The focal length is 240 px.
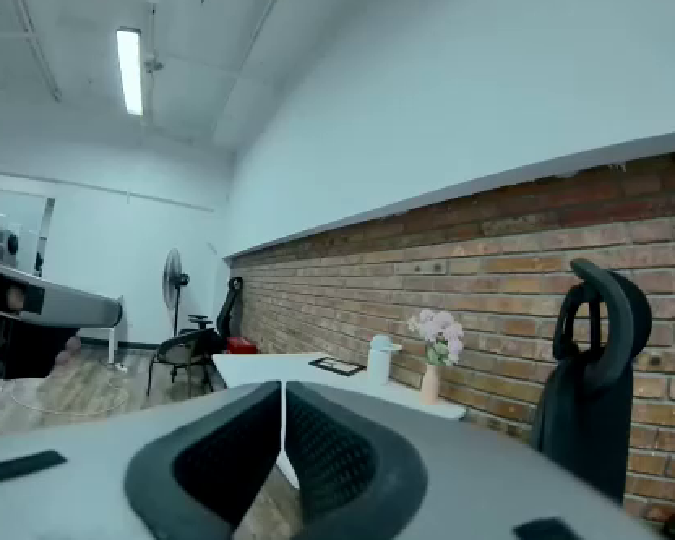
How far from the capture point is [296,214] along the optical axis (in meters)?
1.488

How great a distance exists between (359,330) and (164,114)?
3.502m

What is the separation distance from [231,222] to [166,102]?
1.790 m

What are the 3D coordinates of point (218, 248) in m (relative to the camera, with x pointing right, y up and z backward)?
(-1.705, 0.294, -3.225)

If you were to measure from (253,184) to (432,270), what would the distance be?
211.4 cm

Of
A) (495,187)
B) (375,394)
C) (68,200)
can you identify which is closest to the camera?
(495,187)

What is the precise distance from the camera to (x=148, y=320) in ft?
8.486

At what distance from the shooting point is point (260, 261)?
7.475 feet

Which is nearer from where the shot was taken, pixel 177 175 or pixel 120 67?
pixel 120 67

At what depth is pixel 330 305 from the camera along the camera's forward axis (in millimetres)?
1336

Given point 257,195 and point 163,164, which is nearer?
point 257,195

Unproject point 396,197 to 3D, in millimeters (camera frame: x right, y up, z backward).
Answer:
(220, 261, -874)

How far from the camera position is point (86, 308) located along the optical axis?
4.85 inches

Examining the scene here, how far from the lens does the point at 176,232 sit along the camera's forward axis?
2.888m

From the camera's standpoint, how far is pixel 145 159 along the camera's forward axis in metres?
2.610

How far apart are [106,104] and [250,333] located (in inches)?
147.93

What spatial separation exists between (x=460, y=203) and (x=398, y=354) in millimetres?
598

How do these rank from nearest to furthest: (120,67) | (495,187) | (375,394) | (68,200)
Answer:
1. (495,187)
2. (375,394)
3. (120,67)
4. (68,200)

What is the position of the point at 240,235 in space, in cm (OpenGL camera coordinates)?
(-104.3, 36.9, -249.7)

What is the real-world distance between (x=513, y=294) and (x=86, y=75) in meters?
4.253

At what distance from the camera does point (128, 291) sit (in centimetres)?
246.1

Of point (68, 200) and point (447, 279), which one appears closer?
point (447, 279)

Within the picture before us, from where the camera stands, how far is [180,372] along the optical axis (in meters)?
2.190
